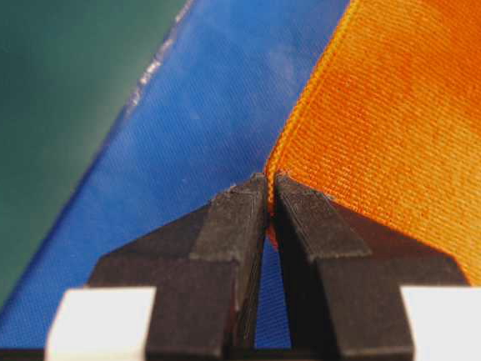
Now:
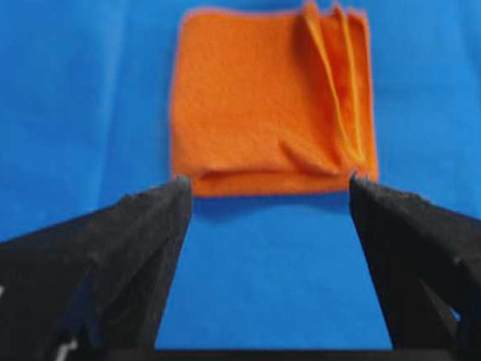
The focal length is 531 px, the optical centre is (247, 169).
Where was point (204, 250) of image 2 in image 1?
out of view
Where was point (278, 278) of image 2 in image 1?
out of view
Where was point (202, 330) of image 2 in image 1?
out of view
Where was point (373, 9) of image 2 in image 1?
out of view
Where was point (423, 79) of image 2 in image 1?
out of view
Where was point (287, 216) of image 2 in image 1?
out of view
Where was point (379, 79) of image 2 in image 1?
out of view
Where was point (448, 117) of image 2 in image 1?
out of view
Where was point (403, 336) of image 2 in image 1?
on the gripper
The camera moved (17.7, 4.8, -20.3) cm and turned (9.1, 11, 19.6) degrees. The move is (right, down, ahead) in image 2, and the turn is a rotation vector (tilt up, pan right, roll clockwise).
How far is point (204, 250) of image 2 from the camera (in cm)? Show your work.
Match in image 1: out of view, so can't triangulate
Estimated depth ≈ 35.6 cm
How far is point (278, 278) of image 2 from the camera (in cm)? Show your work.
Match in image 1: out of view, so can't triangulate
Estimated depth ≈ 34.0 cm
